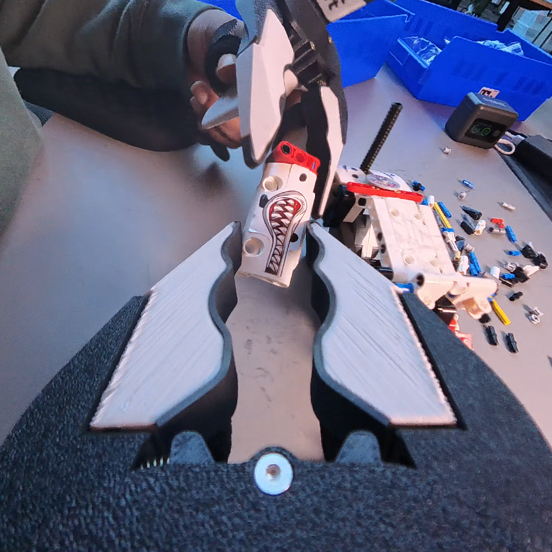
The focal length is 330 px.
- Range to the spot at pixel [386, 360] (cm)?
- I'd say 7.6 cm.
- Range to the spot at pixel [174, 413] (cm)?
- I'd say 6.6 cm.
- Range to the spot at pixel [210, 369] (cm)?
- I'd say 7.4 cm.
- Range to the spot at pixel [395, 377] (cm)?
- I'd say 7.3 cm.
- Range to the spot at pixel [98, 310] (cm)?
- I'd say 20.1 cm.
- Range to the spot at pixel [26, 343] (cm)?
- I'd say 18.0 cm.
